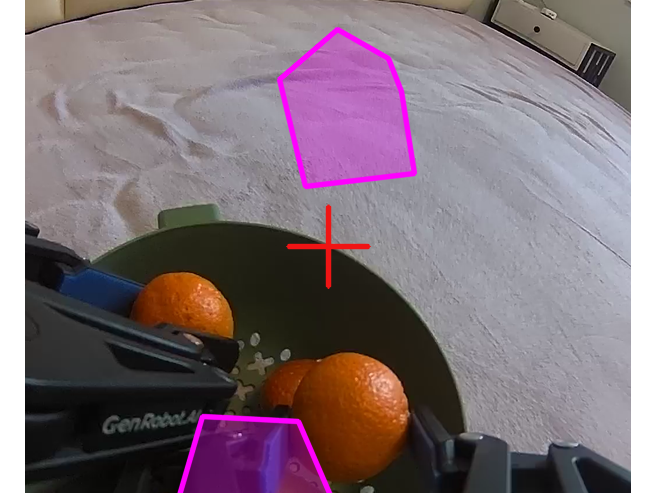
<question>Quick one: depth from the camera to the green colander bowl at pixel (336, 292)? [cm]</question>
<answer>around 22.2 centimetres</answer>
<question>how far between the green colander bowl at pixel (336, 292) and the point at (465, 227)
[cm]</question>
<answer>around 21.6 centimetres</answer>
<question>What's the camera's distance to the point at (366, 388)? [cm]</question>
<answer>around 12.1 centimetres</answer>
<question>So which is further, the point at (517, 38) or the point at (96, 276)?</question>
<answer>the point at (517, 38)</answer>
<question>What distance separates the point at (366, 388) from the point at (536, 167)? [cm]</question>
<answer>around 52.1 centimetres</answer>
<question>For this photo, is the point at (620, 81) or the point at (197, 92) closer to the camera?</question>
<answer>the point at (197, 92)</answer>
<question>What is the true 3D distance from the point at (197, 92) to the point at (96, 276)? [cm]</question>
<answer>around 39.3 centimetres</answer>
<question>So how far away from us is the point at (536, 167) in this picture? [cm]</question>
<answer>around 54.0 centimetres</answer>
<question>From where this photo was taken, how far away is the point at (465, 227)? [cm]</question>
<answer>around 39.4 centimetres</answer>
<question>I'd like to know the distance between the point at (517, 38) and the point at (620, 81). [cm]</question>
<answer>around 54.9 centimetres</answer>
